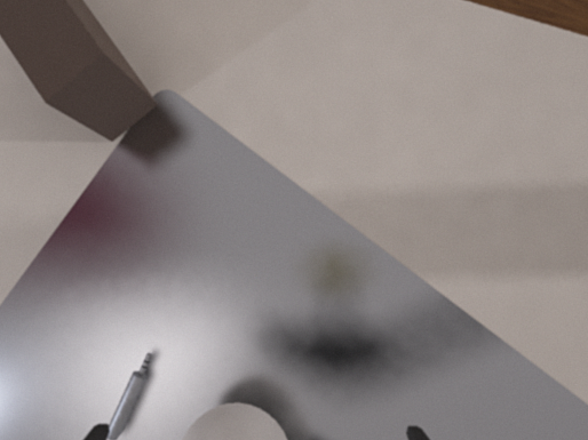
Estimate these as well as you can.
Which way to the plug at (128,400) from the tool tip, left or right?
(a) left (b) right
a
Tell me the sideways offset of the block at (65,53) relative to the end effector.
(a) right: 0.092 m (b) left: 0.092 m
b
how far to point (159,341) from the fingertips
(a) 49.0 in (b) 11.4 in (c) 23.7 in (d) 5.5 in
d
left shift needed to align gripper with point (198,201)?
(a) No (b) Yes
b
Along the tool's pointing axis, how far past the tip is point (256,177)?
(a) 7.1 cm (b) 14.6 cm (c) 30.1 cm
b
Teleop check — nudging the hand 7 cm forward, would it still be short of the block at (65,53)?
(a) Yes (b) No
a
